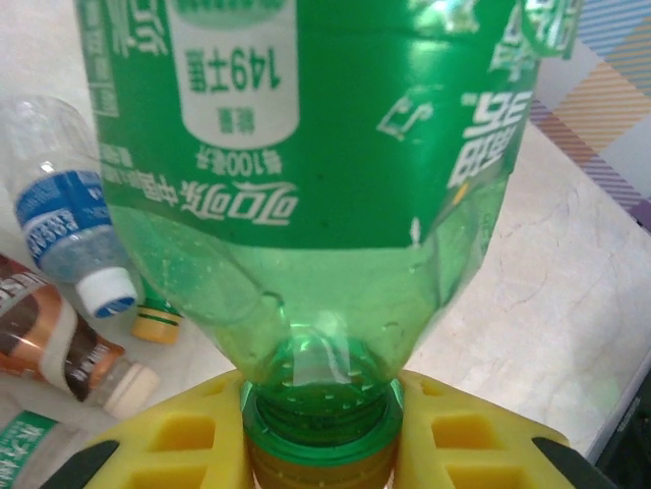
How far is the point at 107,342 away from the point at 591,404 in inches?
15.41

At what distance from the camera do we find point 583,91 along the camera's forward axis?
1.766ft

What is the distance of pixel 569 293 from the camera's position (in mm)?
402

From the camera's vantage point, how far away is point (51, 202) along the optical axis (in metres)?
0.242

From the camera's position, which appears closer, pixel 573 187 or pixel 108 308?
pixel 108 308

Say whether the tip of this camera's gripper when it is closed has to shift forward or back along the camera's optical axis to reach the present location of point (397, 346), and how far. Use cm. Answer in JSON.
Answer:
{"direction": "back", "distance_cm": 2.9}

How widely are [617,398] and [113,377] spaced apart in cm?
41.5

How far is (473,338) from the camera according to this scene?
1.140 ft

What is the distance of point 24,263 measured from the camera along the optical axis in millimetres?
278

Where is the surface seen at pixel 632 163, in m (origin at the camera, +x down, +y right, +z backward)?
(-0.111, 0.420, -0.532)

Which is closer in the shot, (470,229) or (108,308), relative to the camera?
(470,229)

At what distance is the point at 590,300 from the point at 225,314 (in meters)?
0.454

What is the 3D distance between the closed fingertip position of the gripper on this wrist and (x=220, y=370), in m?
0.207

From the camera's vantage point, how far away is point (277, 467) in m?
0.066

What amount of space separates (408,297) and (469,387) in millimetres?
305

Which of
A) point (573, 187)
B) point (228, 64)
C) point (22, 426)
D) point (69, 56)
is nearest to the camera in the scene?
point (228, 64)

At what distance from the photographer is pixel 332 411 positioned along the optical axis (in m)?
0.062

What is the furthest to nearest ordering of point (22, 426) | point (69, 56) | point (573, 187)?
point (573, 187)
point (69, 56)
point (22, 426)

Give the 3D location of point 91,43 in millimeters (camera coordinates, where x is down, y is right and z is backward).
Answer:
(-28, -31, -54)

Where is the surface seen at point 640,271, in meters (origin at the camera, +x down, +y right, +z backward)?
(0.029, 0.363, -0.447)

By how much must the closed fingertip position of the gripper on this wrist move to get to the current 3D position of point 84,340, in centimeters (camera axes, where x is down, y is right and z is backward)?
(2.0, -13.9, -14.0)

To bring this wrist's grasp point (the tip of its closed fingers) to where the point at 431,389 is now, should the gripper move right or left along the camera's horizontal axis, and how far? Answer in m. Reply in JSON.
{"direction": "right", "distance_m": 0.022}

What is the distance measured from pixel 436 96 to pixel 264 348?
43 millimetres

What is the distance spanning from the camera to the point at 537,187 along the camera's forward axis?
467 mm

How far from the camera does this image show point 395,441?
0.062m

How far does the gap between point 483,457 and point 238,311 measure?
4.2 centimetres

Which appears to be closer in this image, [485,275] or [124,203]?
[124,203]
